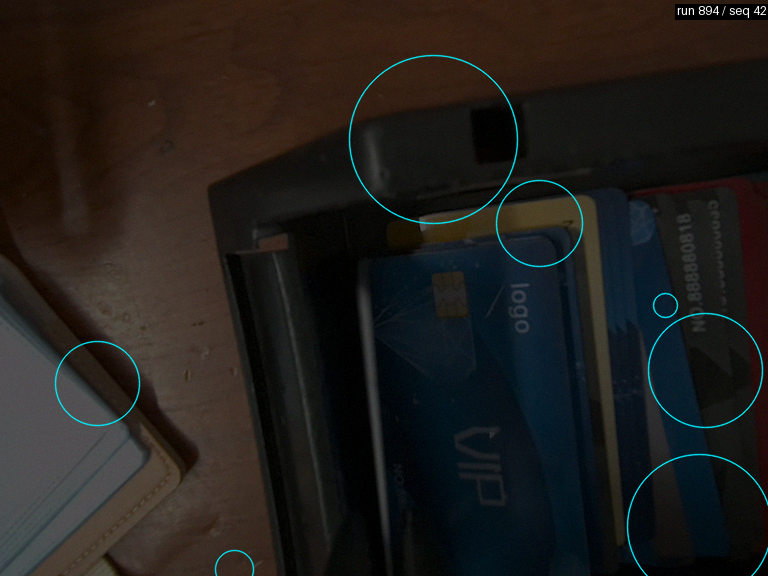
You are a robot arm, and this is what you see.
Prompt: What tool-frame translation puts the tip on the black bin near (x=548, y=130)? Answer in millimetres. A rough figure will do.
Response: right 21 / up 73 / back 0

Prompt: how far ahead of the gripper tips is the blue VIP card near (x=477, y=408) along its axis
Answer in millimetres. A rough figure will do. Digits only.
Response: 34

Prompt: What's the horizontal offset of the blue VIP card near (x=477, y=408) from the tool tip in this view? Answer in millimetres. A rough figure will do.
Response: right 25

